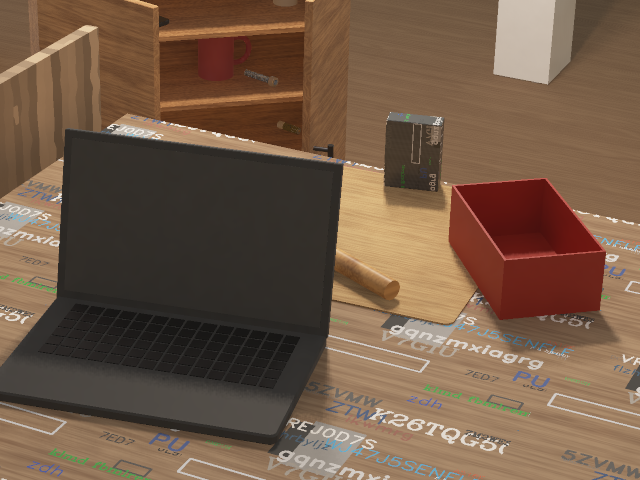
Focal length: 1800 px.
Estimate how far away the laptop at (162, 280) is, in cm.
208.0
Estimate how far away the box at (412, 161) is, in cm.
241.6
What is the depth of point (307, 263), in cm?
197.3
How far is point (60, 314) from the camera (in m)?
2.015
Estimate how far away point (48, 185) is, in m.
2.343
